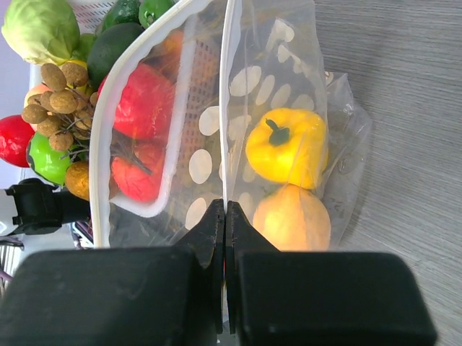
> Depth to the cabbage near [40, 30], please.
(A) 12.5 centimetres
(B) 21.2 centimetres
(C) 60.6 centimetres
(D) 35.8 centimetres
(D)
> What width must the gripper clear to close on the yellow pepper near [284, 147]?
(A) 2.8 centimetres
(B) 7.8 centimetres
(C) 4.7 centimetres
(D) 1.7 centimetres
(B)
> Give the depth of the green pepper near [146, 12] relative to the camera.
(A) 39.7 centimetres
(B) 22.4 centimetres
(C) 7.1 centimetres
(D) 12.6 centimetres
(B)
